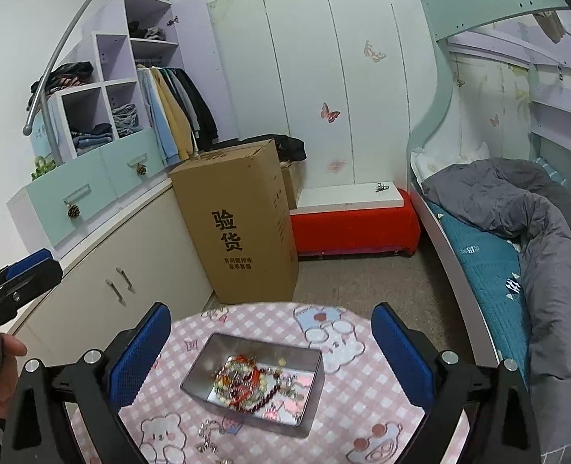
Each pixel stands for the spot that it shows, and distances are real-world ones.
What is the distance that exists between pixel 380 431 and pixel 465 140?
1.77 meters

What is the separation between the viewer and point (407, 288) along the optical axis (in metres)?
1.26

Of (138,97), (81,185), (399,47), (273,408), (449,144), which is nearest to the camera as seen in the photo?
(273,408)

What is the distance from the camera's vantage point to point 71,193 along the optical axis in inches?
25.59

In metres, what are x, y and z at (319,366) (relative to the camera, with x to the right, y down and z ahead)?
(0.037, 0.140, 0.235)

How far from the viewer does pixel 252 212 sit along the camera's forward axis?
1.08 metres

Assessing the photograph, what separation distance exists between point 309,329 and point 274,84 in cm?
149.8

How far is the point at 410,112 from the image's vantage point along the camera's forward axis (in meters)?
1.32

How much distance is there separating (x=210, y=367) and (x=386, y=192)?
1427mm

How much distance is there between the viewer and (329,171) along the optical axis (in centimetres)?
163.5

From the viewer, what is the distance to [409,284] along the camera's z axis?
1.27 metres

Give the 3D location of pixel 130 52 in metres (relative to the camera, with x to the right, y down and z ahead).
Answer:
(-0.764, -0.922, 0.844)

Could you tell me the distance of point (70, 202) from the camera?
64.7 centimetres

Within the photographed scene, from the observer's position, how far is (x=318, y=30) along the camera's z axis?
1.16 metres

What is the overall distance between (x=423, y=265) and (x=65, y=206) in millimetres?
1810

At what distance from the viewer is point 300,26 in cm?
115.8

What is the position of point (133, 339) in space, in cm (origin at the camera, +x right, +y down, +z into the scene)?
(-5.5, 4.0, 7.4)

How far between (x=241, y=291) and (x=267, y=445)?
45.65 inches

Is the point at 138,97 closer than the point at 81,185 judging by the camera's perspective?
No

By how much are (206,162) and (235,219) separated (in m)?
0.28

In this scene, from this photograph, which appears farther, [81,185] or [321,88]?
[321,88]

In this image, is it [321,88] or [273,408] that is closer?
[273,408]

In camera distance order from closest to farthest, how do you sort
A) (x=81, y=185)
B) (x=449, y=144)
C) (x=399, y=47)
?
1. (x=81, y=185)
2. (x=399, y=47)
3. (x=449, y=144)
